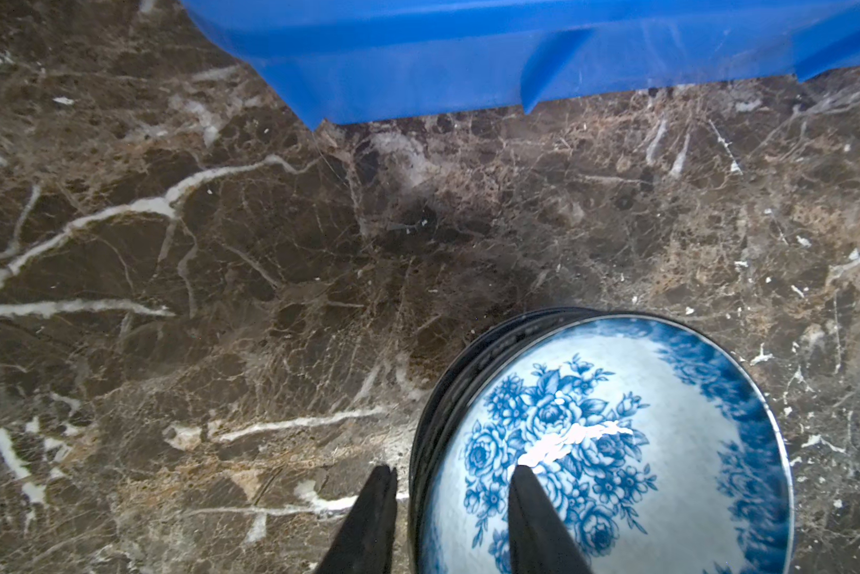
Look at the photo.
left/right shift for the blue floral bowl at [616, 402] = Right 2.6 inches
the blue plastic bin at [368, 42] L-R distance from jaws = Left 0.7 inches
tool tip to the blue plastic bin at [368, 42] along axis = 1.6 inches
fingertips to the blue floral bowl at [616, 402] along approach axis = 1.6 inches
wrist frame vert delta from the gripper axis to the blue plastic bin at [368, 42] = Up 3.9 inches
